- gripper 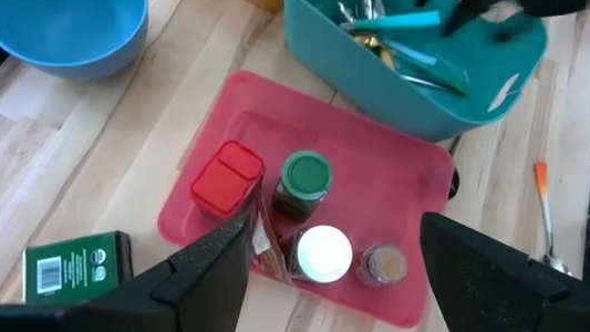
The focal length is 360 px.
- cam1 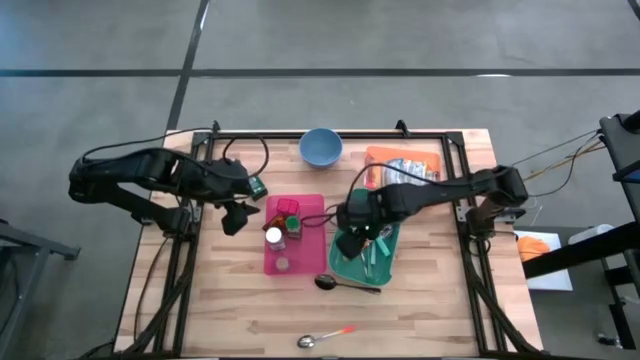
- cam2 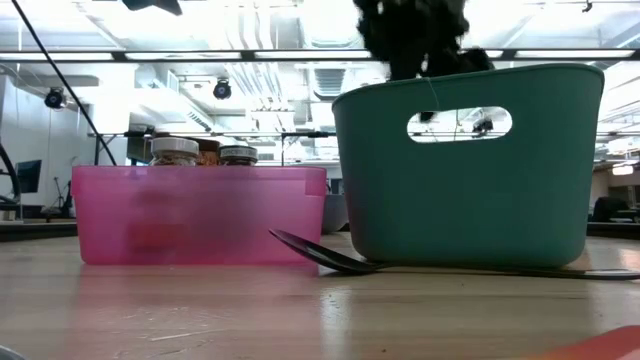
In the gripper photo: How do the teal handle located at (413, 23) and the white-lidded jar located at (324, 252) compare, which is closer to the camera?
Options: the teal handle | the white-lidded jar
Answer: the white-lidded jar
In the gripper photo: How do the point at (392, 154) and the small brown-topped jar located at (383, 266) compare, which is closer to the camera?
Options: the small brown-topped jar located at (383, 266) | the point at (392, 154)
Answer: the small brown-topped jar located at (383, 266)
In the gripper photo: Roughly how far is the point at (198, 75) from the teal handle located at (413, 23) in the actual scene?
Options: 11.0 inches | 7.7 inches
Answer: 11.0 inches
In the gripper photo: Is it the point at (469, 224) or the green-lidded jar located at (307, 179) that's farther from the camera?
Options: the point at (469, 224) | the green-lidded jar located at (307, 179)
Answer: the point at (469, 224)
